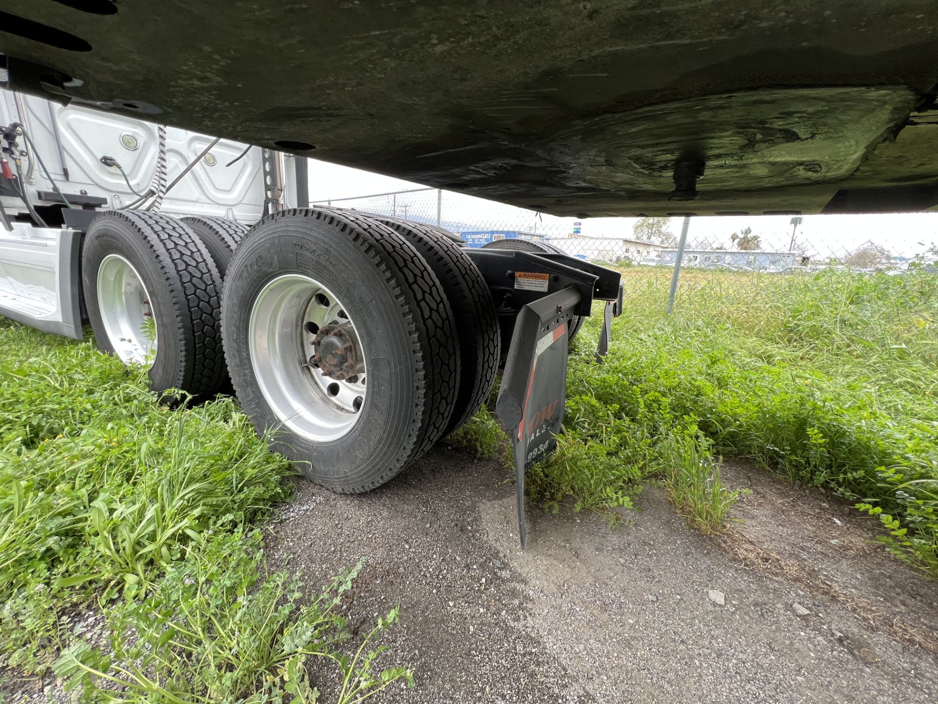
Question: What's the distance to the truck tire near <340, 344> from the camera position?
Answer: 1.73 m

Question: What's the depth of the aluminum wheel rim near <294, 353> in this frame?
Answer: 1.86 m

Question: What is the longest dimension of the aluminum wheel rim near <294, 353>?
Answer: 0.63 m

